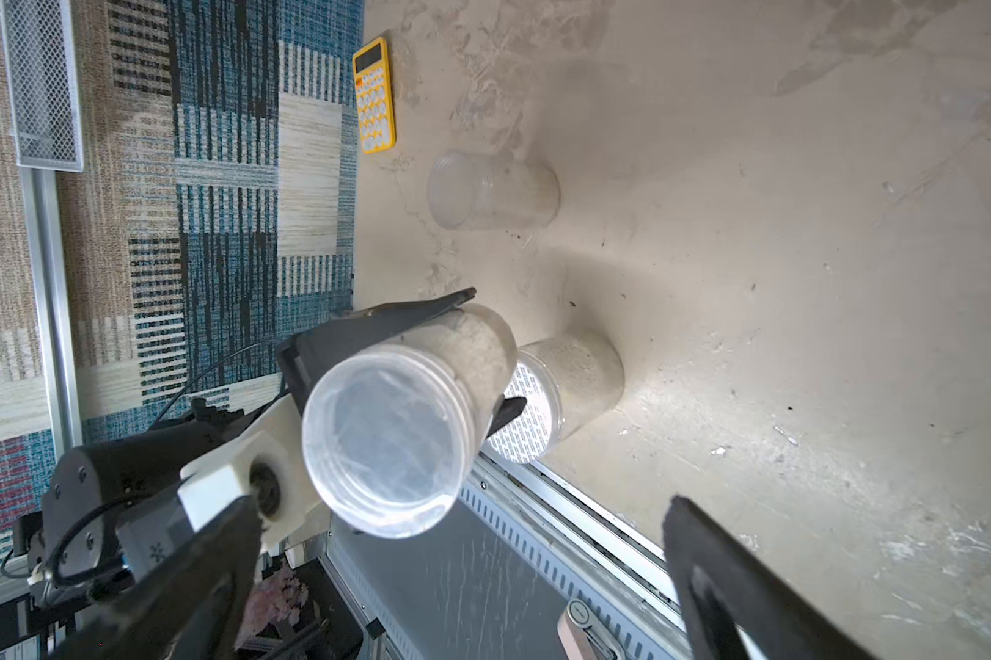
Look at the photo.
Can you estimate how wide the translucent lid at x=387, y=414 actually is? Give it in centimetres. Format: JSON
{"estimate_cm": 5.3}
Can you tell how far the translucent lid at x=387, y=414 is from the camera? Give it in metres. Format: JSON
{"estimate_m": 0.126}
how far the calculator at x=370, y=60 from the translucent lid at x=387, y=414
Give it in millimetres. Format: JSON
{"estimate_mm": 607}
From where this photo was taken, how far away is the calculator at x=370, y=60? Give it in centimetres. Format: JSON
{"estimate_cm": 60.8}
